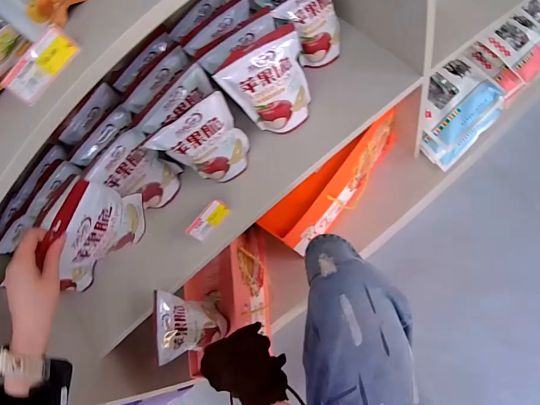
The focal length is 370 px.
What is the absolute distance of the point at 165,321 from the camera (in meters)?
0.555

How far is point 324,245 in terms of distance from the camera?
0.500 metres

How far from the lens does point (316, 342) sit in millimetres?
428

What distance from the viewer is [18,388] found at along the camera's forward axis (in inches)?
10.05

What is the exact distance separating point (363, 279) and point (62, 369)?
0.370 metres

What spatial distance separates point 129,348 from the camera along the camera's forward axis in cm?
62.3

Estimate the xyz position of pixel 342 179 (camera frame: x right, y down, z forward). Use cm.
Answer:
(14.5, -4.7, 72.7)

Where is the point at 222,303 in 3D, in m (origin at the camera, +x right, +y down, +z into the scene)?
(-0.093, 0.197, 0.693)

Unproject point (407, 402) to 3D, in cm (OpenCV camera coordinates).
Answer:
(16.6, 23.2, 36.6)

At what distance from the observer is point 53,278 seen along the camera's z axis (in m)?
0.312

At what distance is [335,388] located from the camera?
0.392 meters

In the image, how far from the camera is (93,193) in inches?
14.19

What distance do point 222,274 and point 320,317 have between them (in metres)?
0.327

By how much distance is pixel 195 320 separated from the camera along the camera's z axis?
600mm
